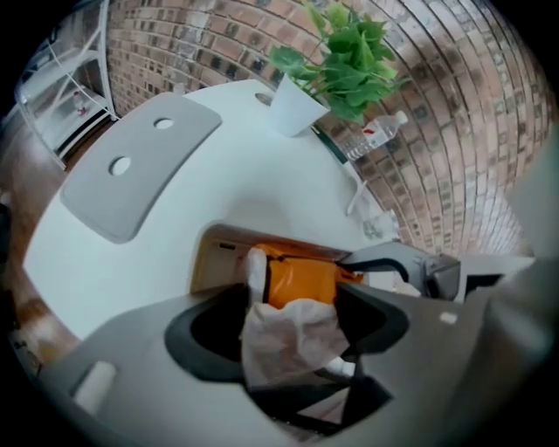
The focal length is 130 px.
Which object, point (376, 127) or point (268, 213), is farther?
point (376, 127)

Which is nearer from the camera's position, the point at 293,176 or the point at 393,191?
the point at 293,176

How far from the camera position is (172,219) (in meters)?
0.095

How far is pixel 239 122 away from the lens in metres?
0.178

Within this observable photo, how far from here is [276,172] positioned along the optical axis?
0.192 meters

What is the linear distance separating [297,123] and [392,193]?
43.3cm

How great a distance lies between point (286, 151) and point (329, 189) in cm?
11.7

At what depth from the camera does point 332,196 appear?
26.1 cm

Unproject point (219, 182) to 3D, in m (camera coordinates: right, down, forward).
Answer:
(-0.068, -0.043, 0.131)

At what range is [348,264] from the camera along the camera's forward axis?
137 millimetres

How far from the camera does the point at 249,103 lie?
0.692 feet

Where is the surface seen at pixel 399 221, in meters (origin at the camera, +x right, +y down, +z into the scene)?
(0.525, -0.002, 0.477)

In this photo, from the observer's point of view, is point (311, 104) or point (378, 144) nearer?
point (311, 104)

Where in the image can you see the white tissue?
(284, 349)

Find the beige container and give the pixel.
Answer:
(213,262)

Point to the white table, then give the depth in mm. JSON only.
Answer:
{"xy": [218, 182], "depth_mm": 130}

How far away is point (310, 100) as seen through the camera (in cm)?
17.1

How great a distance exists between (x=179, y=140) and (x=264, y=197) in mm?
119

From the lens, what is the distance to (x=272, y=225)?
6.41 inches

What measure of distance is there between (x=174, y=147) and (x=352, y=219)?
13.19 inches
